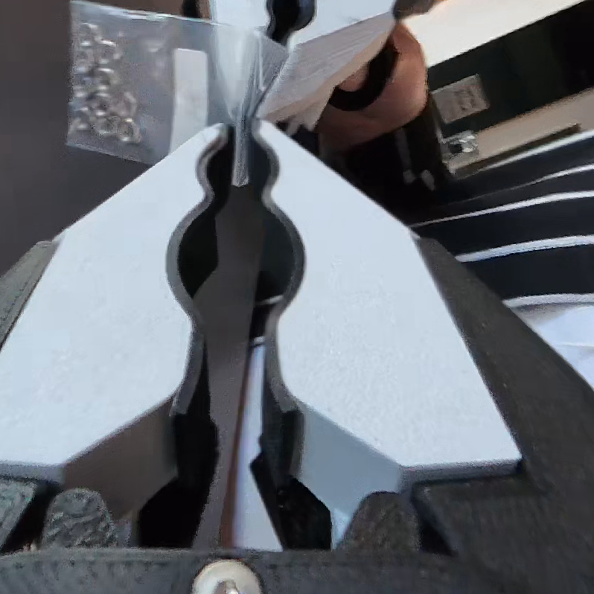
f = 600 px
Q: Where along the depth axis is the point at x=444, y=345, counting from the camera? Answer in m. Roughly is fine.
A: That's 0.08 m.
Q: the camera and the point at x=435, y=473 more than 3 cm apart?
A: Yes.
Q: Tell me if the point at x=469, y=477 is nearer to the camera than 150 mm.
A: Yes.
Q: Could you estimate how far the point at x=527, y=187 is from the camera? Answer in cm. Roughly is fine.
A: About 30 cm.
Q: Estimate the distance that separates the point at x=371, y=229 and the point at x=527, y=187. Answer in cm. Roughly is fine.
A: Looks like 23 cm.
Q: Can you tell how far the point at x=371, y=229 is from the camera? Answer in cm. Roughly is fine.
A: About 10 cm from the camera.
